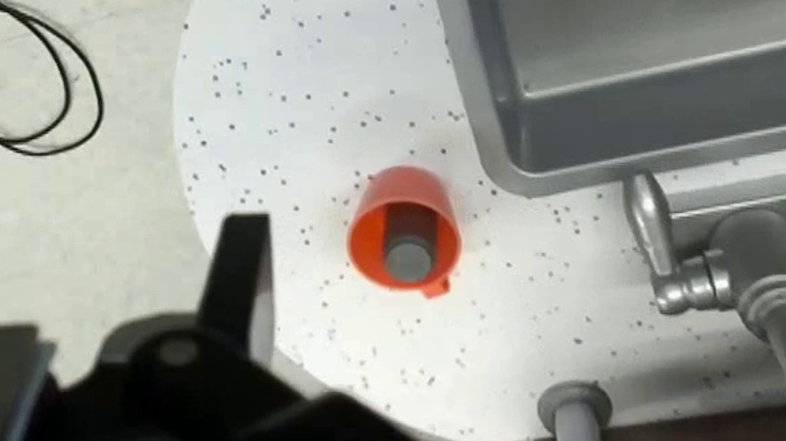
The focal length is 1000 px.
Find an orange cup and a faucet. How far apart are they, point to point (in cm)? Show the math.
Orange cup: pixel (406, 243), depth ≈ 48.8 cm
Faucet: pixel (745, 273), depth ≈ 46.9 cm
Offset in the image plane ≈ 15.8 cm
Depth offset = 48.8 - 46.9 = 1.9 cm
Total distance = √(offset in the image plane² + depth offset²) = √(15.8² + 1.9²) = 15.9 cm
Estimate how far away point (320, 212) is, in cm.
55.3
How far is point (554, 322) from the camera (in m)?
0.575
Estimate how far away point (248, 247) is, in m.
0.138
